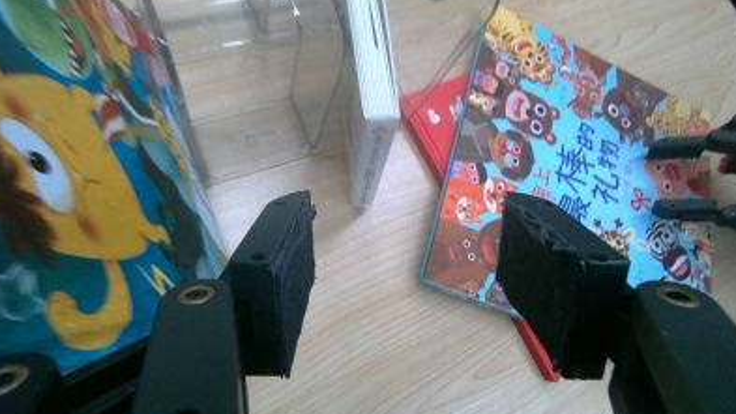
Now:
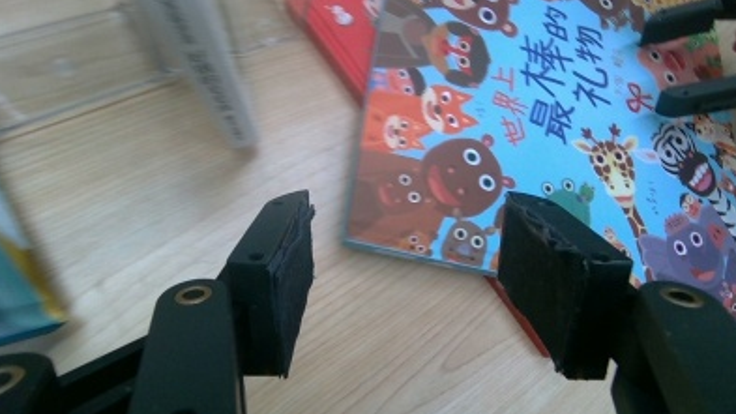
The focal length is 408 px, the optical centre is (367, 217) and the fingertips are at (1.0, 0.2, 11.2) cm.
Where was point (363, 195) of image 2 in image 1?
[438, 251]
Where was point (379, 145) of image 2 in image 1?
[452, 217]
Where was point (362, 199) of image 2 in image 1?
[437, 254]
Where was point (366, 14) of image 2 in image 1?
[450, 117]
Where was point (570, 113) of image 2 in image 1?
[587, 206]
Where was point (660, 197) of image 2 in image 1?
[645, 277]
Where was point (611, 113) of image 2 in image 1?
[618, 209]
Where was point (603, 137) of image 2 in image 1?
[609, 227]
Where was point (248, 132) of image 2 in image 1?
[368, 194]
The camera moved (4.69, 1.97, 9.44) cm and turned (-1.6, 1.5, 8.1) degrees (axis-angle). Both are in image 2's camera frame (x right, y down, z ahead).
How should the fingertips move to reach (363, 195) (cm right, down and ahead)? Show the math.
Match in image 1: (438, 251)
Lens distortion: small
Corrected for the turn = (438, 251) rotated by (1.6, -1.5, -8.1) degrees = (430, 230)
Parallax in x = 430 - 363 = 67 px
Pixels from centre = 430 - 367 = 63 px
Depth = (focal length × move right - pixels from centre × move ahead) / parallax = (408 × 4.69 - 63 × 9.44) / 67 = (1913.52 - 594.72) / 67 = 1318.8 / 67 = 19.7 cm
Right of the camera = (x - centre x) × depth / focal length = (363 - 367) × 19.7 / 408 = -0.2 cm
Down from the camera = (y - centre y) × depth / focal length = (195 - 217) × 19.7 / 408 = -1.1 cm
Offset = (right, down, depth) - fingertips = (-0.2, -1.1, 19.7) - (1.0, 0.2, 11.2) = (-1.2, -1.3, 8.5) cm
Between the fingers? no
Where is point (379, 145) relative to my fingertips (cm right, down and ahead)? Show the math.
Match in image 1: (452, 217)
Lens distortion: small
Corrected for the turn = (452, 217) rotated by (1.6, -1.5, -8.1) degrees = (439, 194)
Parallax in x = 439 - 379 = 60 px
Pixels from centre = 439 - 367 = 72 px
Depth = (focal length × move right - pixels from centre × move ahead) / parallax = (408 × 4.69 - 72 × 9.44) / 60 = (1913.52 - 679.68) / 60 = 1233.84 / 60 = 20.6 cm
Right of the camera = (x - centre x) × depth / focal length = (379 - 367) × 20.6 / 408 = 0.6 cm
Down from the camera = (y - centre y) × depth / focal length = (145 - 217) × 20.6 / 408 = -3.6 cm
Offset = (right, down, depth) - fingertips = (0.6, -3.6, 20.6) - (1.0, 0.2, 11.2) = (-0.4, -3.8, 9.4) cm
Between the fingers? no
